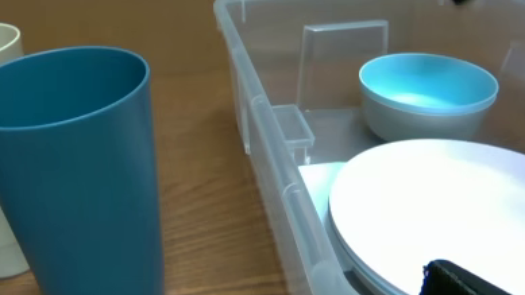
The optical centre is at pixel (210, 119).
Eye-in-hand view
**Give me the position of the dark cup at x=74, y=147, taking the gripper's closed fingertip point as the reference, in mm along the camera axes (x right, y down, z forward).**
(-53, -23, 81)

